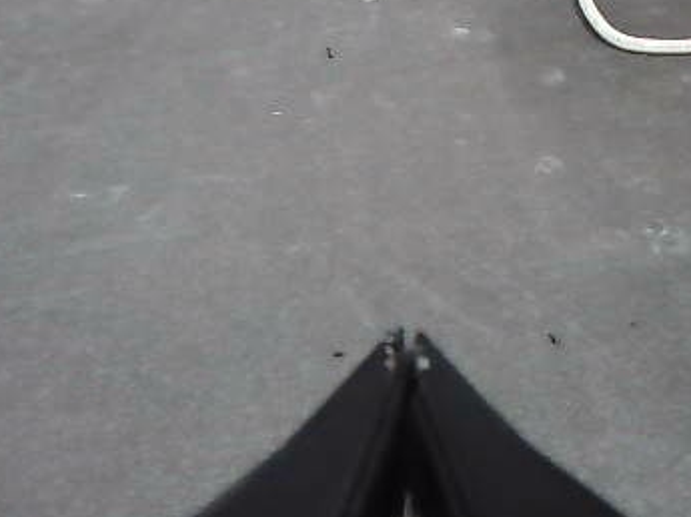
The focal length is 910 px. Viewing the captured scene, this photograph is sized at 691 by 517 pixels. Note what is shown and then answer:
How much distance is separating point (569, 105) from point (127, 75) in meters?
0.246

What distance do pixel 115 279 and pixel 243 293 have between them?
0.054m

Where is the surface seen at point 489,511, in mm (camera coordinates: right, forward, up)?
(13, 84, -23)

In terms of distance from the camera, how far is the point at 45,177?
0.429m

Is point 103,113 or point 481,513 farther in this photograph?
point 103,113

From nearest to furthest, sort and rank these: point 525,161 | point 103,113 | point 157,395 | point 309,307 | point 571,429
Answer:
point 571,429, point 157,395, point 309,307, point 525,161, point 103,113

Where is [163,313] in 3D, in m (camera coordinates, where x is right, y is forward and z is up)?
(-0.067, 0.342, -0.020)

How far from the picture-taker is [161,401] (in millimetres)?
307

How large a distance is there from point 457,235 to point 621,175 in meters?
0.079

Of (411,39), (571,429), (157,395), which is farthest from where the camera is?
(411,39)

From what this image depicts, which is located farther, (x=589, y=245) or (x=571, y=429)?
(x=589, y=245)

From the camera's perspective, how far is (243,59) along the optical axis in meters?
0.512

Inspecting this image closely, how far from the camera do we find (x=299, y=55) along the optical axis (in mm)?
509

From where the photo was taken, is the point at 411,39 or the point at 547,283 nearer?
the point at 547,283

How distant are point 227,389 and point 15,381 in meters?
0.075

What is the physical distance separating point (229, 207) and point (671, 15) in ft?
0.926

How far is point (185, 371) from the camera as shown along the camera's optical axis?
0.316 metres

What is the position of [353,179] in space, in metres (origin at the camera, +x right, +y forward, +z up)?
(0.003, 0.398, 0.035)

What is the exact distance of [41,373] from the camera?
324mm

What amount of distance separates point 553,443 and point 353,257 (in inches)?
4.54

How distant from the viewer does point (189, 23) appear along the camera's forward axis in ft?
1.853

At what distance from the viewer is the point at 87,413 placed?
307 millimetres

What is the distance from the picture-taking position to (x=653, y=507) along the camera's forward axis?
0.251 meters
